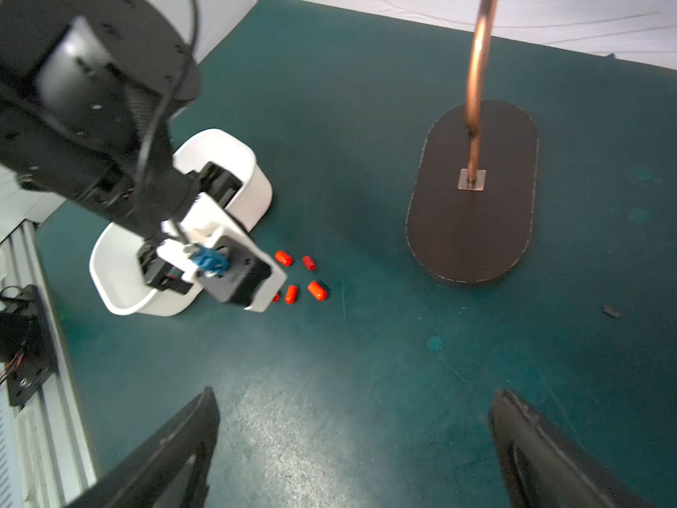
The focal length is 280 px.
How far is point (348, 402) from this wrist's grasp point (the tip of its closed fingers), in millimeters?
208

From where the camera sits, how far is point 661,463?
197 millimetres

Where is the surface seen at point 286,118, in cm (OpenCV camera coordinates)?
(-9.1, -22.4, 50.4)

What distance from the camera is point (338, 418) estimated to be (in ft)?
0.922

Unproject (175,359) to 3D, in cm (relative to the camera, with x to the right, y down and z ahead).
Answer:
(-20.7, 12.5, 37.4)

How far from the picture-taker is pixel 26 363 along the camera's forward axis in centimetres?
44.3

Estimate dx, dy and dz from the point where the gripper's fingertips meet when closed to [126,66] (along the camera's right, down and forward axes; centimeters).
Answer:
(-11.4, -13.9, 5.4)

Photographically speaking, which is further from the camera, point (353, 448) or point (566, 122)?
point (566, 122)

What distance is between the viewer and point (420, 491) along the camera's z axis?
0.238 metres

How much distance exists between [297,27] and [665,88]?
63.6 cm

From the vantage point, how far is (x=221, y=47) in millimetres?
715

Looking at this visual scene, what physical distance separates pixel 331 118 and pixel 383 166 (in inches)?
5.64

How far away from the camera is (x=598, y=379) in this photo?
22.6 centimetres

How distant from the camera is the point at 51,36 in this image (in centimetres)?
15.0

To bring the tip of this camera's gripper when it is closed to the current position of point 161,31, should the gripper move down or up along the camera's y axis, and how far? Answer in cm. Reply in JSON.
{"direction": "up", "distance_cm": 16.0}

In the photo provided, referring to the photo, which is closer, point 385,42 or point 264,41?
point 385,42

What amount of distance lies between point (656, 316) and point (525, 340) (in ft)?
0.336

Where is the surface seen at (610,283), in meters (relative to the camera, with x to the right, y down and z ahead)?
(0.246, 0.025, 0.248)

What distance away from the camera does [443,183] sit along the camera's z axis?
0.324 metres

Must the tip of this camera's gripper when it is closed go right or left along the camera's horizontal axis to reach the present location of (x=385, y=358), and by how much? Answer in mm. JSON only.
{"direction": "right", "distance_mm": 44}

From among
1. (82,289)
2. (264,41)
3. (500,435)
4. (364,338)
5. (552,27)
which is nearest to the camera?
(500,435)

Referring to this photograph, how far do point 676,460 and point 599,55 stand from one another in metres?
0.416

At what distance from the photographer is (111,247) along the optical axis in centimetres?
42.8

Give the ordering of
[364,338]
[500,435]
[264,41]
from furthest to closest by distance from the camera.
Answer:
[264,41]
[364,338]
[500,435]

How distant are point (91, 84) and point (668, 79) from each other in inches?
21.08

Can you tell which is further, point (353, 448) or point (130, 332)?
point (130, 332)

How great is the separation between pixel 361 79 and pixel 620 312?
453 mm
